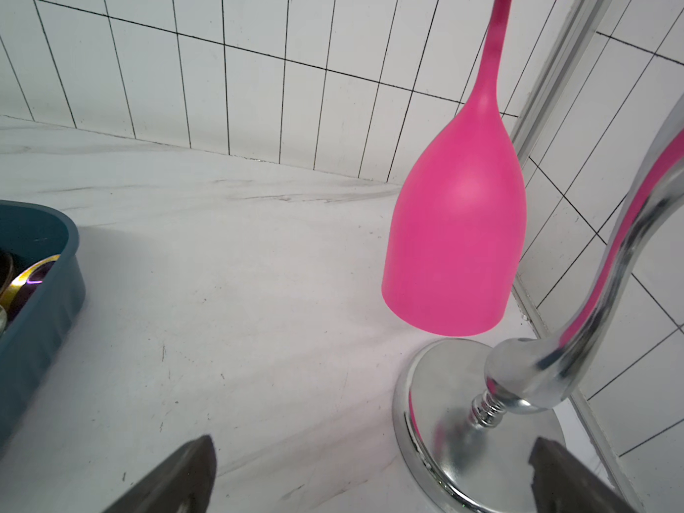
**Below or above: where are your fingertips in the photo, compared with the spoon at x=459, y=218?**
below

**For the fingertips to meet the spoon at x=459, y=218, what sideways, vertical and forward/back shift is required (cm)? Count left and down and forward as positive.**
(-4.4, -3.3, 10.2)

